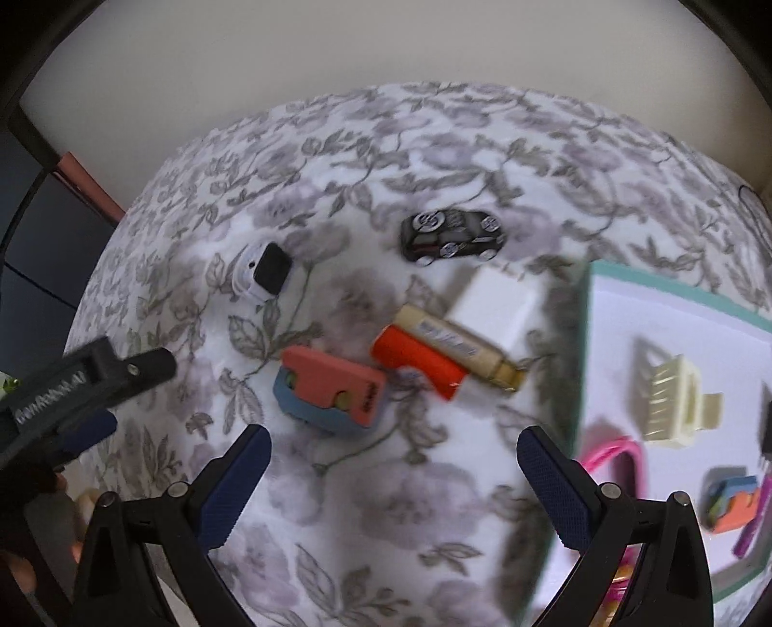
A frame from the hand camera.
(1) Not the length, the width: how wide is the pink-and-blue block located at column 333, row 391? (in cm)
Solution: About 4.3 cm
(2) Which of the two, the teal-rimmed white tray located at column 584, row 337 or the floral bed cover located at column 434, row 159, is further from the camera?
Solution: The floral bed cover
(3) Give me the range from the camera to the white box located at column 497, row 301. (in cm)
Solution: About 15.5 cm
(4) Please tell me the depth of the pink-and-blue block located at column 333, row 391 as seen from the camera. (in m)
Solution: About 0.164 m
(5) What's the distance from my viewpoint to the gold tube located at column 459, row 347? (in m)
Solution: About 0.156 m
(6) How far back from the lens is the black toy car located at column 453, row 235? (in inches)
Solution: About 7.1 in
